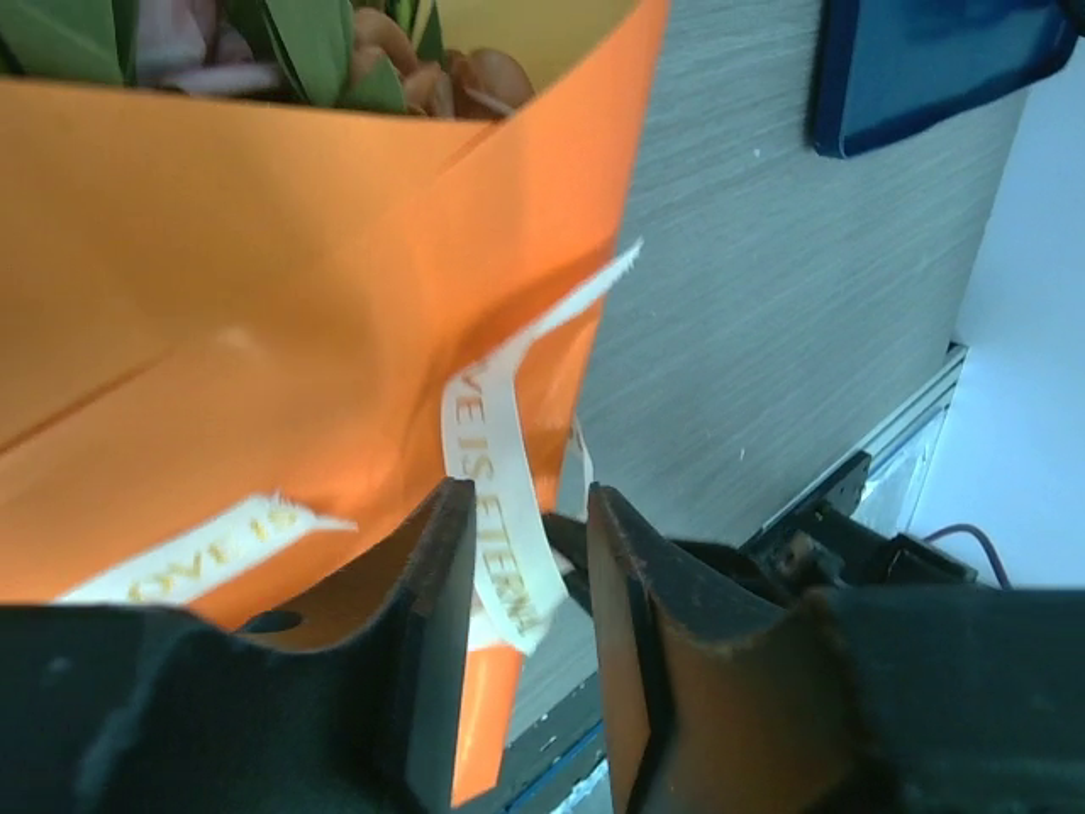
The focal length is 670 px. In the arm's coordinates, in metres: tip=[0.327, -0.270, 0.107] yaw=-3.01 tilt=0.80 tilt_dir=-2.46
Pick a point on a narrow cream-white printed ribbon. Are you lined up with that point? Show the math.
Narrow cream-white printed ribbon: pixel (175, 572)
Spot straight below the gripper: (411, 412)
Gap right in the picture ≈ -0.065 m
Gap up in the picture ≈ -0.025 m
Picture right, in the arm's axes = (cos(yaw), sin(yaw)) = (cos(-3.01), sin(-3.01)) = (-0.991, -0.131)
Picture up, in the arm's axes = (-sin(yaw), cos(yaw)) = (0.131, -0.991)
Move = gap right × picture right + gap up × picture up = -0.065 × (-0.991, -0.131) + (-0.025) × (0.131, -0.991) = (0.061, 0.033) m
Goal = tip + move = (0.327, -0.270) + (0.061, 0.033) = (0.388, -0.237) m
Length of the move = √(0.061² + 0.033²) = 0.069 m
Lined up (within 0.02 m)? 0.069 ≥ 0.02, so no
